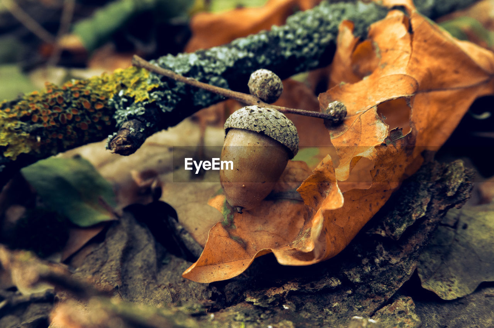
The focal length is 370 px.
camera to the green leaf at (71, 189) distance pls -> Close to 4 inches.
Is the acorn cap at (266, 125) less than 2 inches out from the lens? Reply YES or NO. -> NO.
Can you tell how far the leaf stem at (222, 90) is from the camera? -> I'd say 4 inches.
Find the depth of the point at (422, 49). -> Looks like 4 inches.
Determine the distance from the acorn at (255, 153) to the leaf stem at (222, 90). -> Approximately 1 inch.
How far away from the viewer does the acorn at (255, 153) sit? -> Looks like 4 inches.
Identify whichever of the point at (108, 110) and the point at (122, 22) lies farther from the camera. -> The point at (122, 22) lies farther out.
